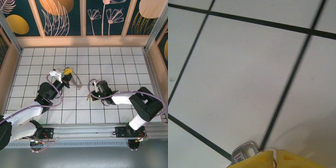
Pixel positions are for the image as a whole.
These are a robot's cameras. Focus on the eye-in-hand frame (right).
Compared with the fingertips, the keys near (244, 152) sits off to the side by 0.021 meters to the left.
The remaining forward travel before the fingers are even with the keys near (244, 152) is 0.013 meters.
